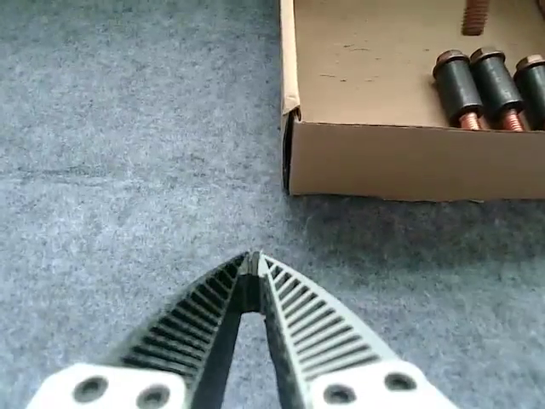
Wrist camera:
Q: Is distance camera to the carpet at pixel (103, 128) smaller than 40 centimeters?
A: yes
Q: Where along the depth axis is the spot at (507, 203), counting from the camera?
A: The estimated depth of the spot at (507, 203) from the camera is 18.8 centimeters.
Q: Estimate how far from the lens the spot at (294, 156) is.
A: The spot at (294, 156) has a depth from the camera of 15.0 centimeters.
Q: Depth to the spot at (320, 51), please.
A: The range from the camera to the spot at (320, 51) is 21.9 centimeters.
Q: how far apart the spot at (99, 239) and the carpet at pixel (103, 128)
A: The 3D distance between the spot at (99, 239) and the carpet at pixel (103, 128) comes to 6.0 centimeters.
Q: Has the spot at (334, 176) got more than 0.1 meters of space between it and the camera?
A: yes
